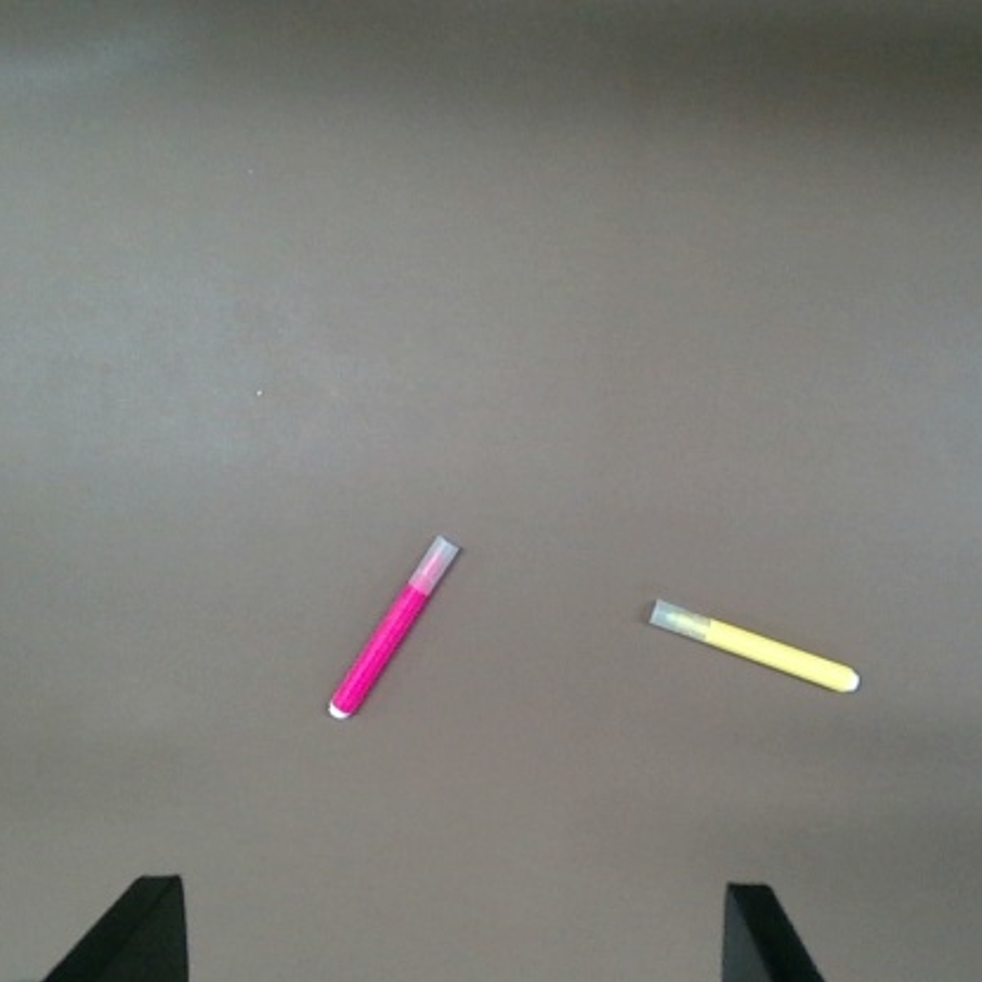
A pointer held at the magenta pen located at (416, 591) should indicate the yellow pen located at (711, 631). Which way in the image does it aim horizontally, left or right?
Right.

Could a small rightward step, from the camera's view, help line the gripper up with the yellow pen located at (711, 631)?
Yes.

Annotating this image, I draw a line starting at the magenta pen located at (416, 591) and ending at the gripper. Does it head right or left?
Right.

